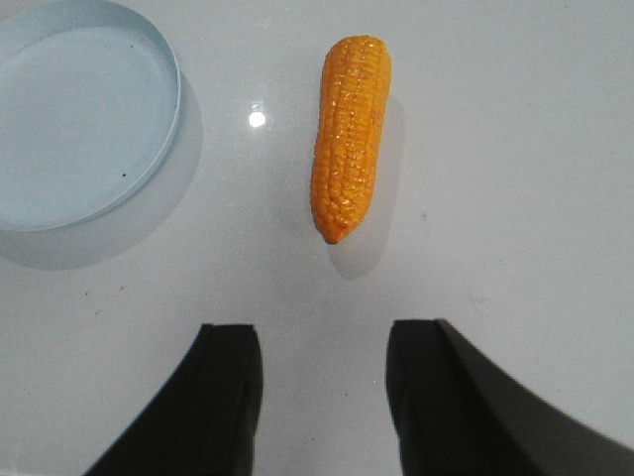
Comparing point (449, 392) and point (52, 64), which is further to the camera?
point (52, 64)

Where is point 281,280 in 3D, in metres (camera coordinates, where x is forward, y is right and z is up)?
(0.310, -0.020, -0.034)

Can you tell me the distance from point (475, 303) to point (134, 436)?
25.0 cm

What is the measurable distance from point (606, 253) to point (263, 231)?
211 millimetres

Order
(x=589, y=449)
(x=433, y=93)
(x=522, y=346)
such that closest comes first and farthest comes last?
(x=589, y=449)
(x=522, y=346)
(x=433, y=93)

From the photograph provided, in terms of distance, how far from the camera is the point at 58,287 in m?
0.323

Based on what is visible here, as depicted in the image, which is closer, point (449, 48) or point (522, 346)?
point (522, 346)

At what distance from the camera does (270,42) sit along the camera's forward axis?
1.207ft

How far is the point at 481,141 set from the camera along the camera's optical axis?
1.067 feet

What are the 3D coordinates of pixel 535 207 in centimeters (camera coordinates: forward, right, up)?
(30.8, 13.9, 1.2)

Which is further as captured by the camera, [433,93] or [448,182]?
[433,93]

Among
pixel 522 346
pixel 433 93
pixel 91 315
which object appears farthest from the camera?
pixel 433 93

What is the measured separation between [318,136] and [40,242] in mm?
202

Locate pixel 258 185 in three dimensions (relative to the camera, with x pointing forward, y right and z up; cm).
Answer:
(33.2, -3.8, 2.8)

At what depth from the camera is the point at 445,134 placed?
0.330 meters

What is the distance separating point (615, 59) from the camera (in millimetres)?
334

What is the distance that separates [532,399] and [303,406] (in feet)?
0.729

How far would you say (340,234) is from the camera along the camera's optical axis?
0.959ft

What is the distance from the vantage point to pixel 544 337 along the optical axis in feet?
0.930

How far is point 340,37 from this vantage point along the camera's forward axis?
0.363m

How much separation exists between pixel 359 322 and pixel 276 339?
51 mm

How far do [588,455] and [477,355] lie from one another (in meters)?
0.028

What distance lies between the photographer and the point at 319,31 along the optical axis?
367 millimetres
